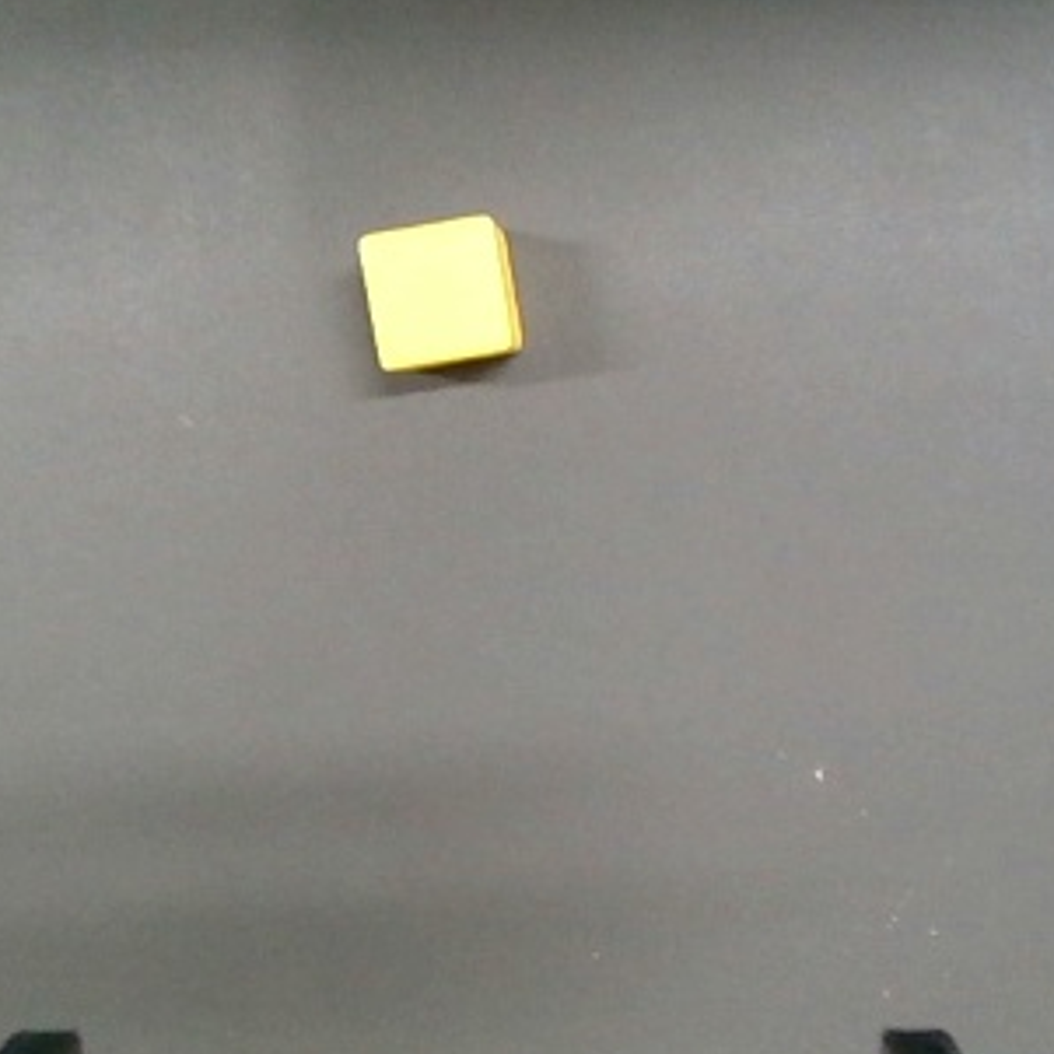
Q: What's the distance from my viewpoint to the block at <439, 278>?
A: It's about 49cm away.
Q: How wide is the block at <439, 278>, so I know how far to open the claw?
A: Something like 5cm.
